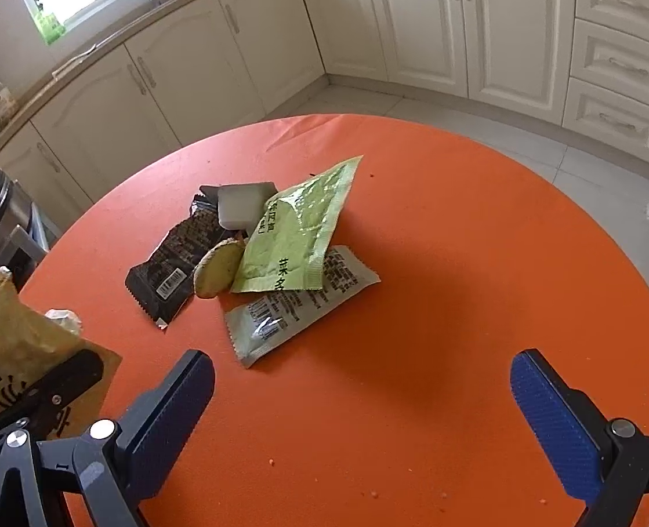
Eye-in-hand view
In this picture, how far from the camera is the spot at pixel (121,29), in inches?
Roughly 38.3 inches.
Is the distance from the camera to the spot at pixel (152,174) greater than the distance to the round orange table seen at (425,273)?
yes
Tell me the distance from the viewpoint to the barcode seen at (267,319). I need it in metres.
Maybe 0.188 metres.
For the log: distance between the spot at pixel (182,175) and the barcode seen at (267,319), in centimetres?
It comes to 19.5 centimetres.
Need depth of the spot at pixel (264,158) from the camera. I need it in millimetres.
It's about 285 millimetres away.
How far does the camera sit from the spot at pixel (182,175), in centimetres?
About 31.1 centimetres from the camera.
